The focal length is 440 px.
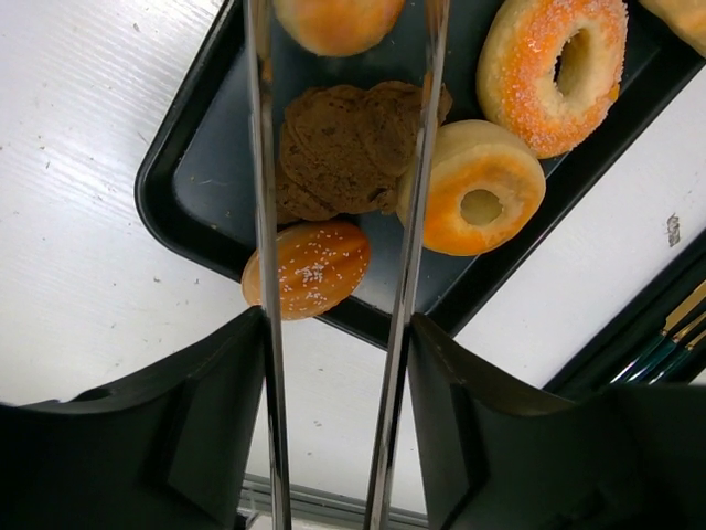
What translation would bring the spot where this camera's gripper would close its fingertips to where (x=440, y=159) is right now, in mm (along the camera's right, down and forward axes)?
(51, -73, 73)

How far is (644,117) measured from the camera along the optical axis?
268 millimetres

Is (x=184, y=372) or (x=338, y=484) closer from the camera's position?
(x=184, y=372)

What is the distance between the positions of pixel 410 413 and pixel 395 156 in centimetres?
26.7

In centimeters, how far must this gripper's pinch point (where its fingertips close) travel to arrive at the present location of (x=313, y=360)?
20.8

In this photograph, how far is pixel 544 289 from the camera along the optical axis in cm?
35.3

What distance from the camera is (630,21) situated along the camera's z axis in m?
0.256

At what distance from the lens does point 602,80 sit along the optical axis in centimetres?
23.9

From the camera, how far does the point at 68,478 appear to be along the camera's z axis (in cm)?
5.3

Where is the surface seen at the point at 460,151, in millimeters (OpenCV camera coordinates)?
(55, -60, 221)

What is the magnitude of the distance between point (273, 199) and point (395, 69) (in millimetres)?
103

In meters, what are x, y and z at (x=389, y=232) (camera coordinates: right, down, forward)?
(0.025, -0.025, 0.299)

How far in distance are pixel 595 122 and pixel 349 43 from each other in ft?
0.502

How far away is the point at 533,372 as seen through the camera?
40.1 cm

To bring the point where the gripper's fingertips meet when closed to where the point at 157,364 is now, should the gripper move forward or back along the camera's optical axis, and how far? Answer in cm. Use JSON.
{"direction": "back", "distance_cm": 5.5}

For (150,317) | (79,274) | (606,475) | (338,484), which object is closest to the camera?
(606,475)

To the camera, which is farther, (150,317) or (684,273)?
(684,273)

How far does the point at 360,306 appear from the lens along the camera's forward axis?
12.77 inches

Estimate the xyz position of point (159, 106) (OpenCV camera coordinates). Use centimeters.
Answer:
(-10.7, -9.0, 23.7)

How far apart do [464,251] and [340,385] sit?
16.5 centimetres

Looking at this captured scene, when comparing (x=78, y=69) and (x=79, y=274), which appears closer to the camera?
(x=78, y=69)

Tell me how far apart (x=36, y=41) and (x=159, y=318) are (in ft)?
0.573

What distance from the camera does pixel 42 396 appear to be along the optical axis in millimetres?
321

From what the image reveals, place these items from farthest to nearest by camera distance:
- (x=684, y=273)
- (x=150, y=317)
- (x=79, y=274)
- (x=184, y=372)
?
(x=684, y=273) → (x=150, y=317) → (x=79, y=274) → (x=184, y=372)

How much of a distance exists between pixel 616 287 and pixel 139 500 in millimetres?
394

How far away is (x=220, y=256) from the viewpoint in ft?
0.886

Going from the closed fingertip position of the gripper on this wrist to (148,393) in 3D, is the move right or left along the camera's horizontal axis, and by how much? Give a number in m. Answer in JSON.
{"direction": "left", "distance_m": 0.029}
